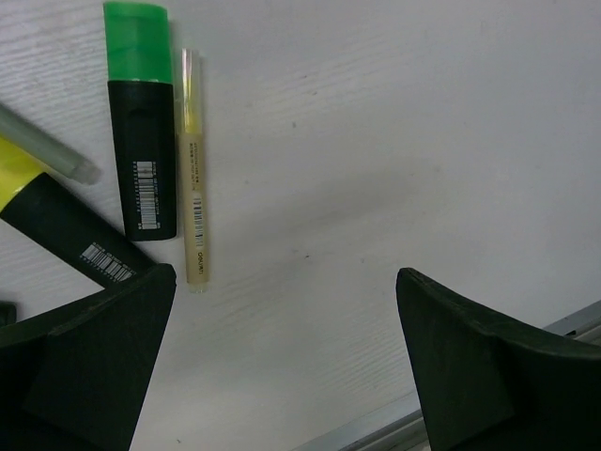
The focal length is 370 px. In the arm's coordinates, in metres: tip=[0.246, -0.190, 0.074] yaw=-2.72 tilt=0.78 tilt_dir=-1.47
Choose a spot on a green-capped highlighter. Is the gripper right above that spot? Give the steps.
Green-capped highlighter: at (138, 47)
Where the gripper would land: (256, 247)
Offset right in the image ≈ -0.054 m
Offset up in the image ≈ 0.093 m
Image right, in the arm's axes = (cos(yaw), sin(yaw)) = (cos(-2.72), sin(-2.72)) = (-0.912, -0.409)
Image up, in the arm's axes = (-sin(yaw), cos(yaw)) = (0.409, -0.912)
Move = offset right × image right + offset up × image up = -0.054 × (-0.912, -0.409) + 0.093 × (0.409, -0.912) = (0.087, -0.063) m
Goal = tip + move = (0.246, -0.190) + (0.087, -0.063) = (0.333, -0.253) m
Distance to move = √(0.087² + (-0.063)²) = 0.107 m
Lined up (within 0.02 m)? 0.107 ≥ 0.02, so no
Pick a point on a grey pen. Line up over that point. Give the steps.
Grey pen: at (57, 155)
Where the gripper would land: (256, 247)
Offset right in the image ≈ -0.091 m
Offset up in the image ≈ 0.047 m
Image right, in the arm's axes = (cos(yaw), sin(yaw)) = (cos(-2.72), sin(-2.72)) = (-0.912, -0.409)
Image up, in the arm's axes = (-sin(yaw), cos(yaw)) = (0.409, -0.912)
Move = offset right × image right + offset up × image up = -0.091 × (-0.912, -0.409) + 0.047 × (0.409, -0.912) = (0.102, -0.006) m
Goal = tip + move = (0.246, -0.190) + (0.102, -0.006) = (0.348, -0.196) m
Distance to move = √(0.102² + (-0.006)²) = 0.102 m
Lined up to begin with (within 0.02 m)? 0.102 ≥ 0.02, so no
